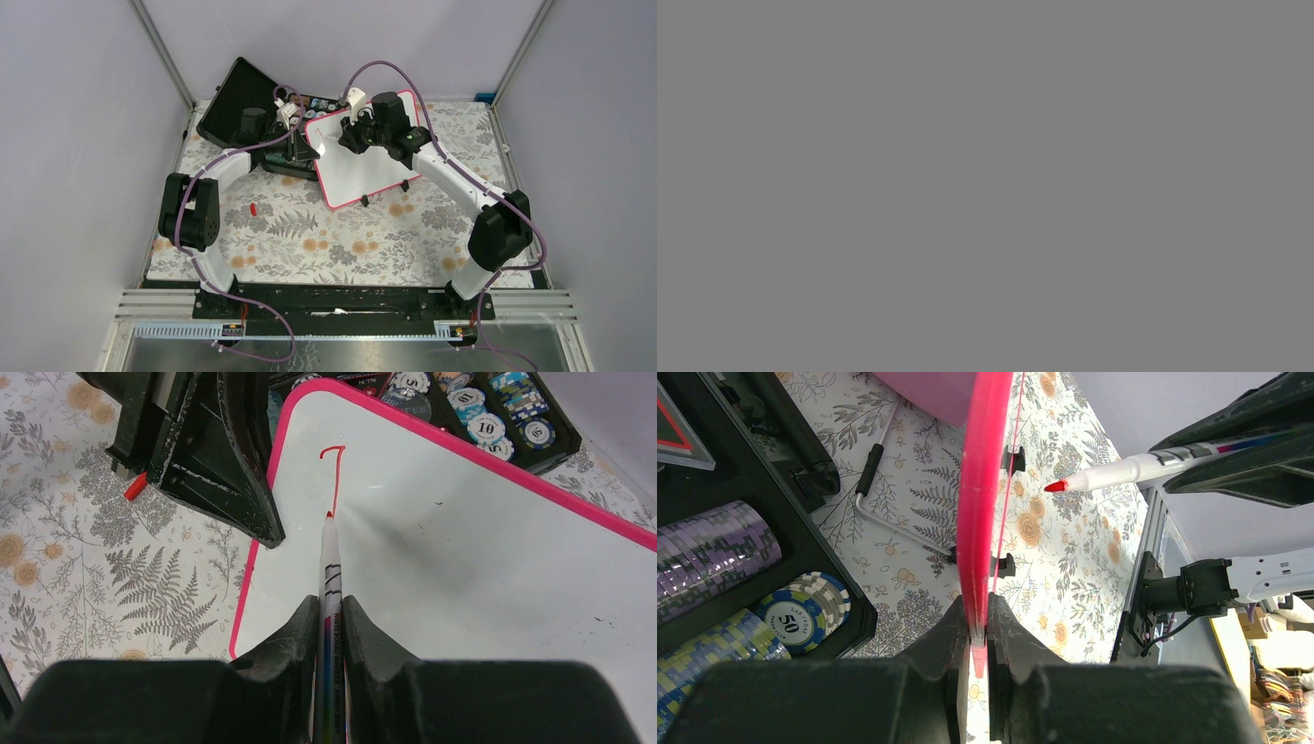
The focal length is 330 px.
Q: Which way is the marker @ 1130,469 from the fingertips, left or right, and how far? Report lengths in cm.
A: right: 5.4
